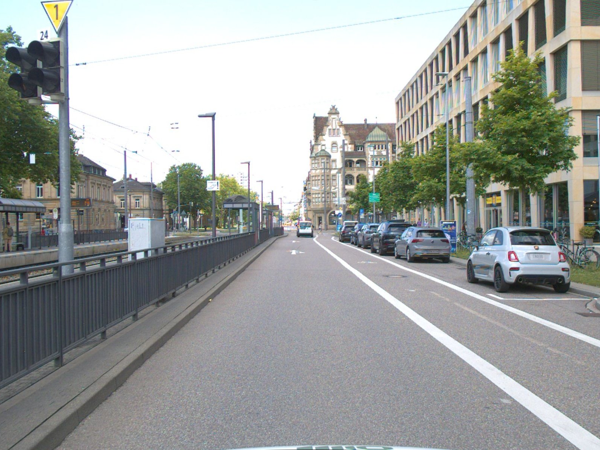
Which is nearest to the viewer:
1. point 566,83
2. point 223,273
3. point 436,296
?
point 436,296

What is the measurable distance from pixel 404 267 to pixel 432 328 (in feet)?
44.8

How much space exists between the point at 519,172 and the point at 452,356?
17805 mm

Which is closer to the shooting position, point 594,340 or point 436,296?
point 594,340

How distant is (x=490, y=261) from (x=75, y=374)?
37.1 feet

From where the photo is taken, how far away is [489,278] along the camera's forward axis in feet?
49.3

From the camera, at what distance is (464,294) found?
44.7ft

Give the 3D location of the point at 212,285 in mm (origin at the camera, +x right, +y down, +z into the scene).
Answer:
(-2019, 1333, 13992)

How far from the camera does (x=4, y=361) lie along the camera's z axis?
15.4 ft

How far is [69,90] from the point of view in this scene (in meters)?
6.86

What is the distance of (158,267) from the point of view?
10.1 m

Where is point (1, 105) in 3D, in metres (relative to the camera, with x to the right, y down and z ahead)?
(-19.28, -7.33, 39.53)

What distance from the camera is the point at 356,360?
6.89m

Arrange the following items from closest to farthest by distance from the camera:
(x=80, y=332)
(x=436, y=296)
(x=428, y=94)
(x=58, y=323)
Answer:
(x=58, y=323) → (x=80, y=332) → (x=436, y=296) → (x=428, y=94)

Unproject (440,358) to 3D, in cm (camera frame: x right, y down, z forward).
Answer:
(164, 149, 707)

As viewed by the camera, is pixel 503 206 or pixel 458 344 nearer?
pixel 458 344

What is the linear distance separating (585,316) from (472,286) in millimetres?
4907

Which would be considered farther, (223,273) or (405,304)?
(223,273)

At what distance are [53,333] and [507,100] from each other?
2221 centimetres

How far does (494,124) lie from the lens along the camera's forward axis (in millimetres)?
26627

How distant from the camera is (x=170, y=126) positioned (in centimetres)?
3339

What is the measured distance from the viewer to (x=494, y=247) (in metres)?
14.8

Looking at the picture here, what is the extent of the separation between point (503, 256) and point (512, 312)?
356 centimetres
